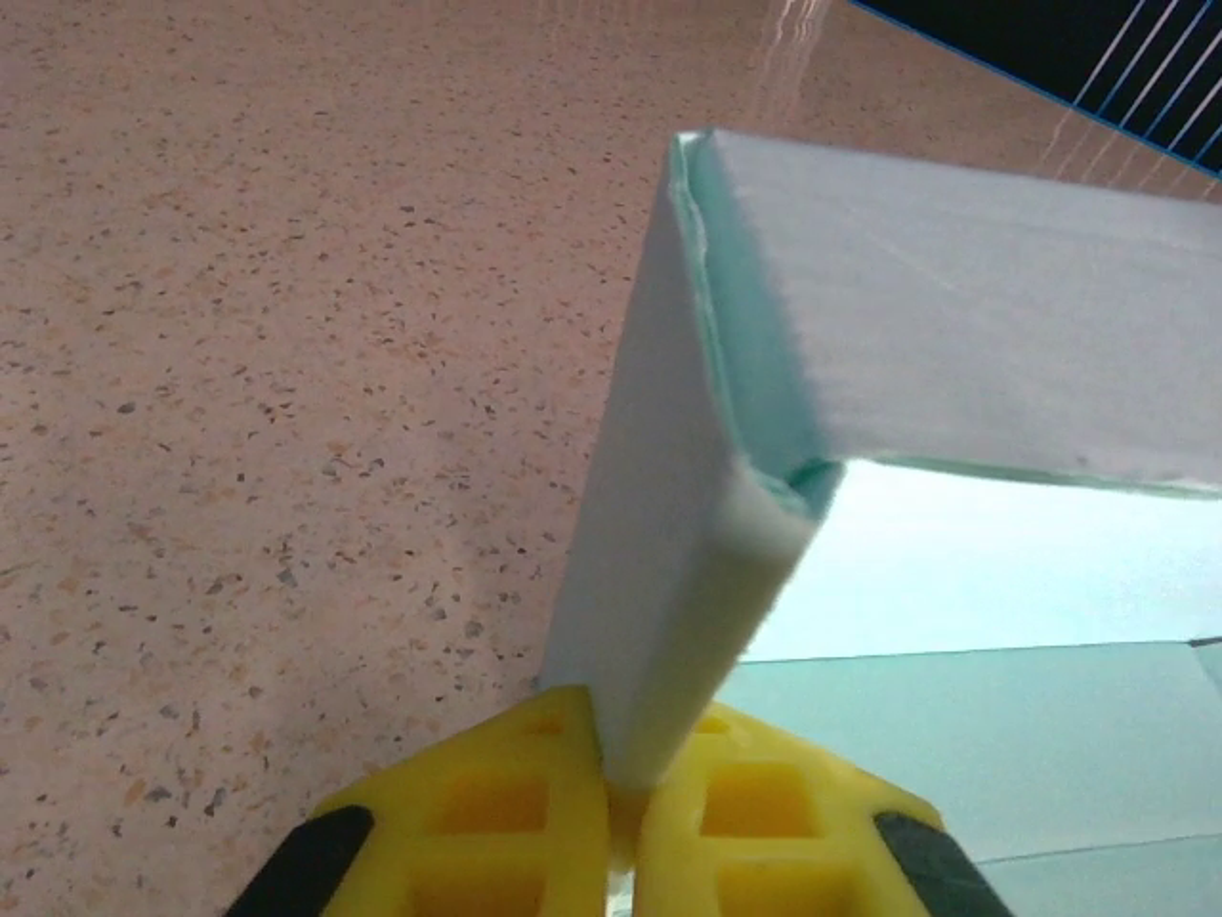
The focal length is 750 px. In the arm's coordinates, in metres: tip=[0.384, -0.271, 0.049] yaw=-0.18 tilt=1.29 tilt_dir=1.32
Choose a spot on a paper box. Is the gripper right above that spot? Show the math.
Paper box: at (913, 419)
Where the gripper would land: (621, 730)
Offset right in the picture ~ 0.005 m
Offset up in the picture ~ -0.006 m, ignoring height (the point only appears above the landing spot because of the viewpoint)
Picture right, in the arm's axes = (cos(yaw), sin(yaw)) = (cos(-0.18), sin(-0.18)) = (0.984, -0.179)
Picture up, in the arm's axes = (-sin(yaw), cos(yaw)) = (0.179, 0.984)
Move = offset right * picture right + offset up * picture up = 0.005 * (0.984, -0.179) + (-0.006) * (0.179, 0.984) = (0.004, -0.007) m
Target = tip + move = (0.384, -0.271) + (0.004, -0.007) = (0.388, -0.278) m
Distance to move = sqrt(0.004**2 + (-0.007)**2) = 0.008 m
Lined up (within 0.02 m)? 0.008 < 0.02, so yes
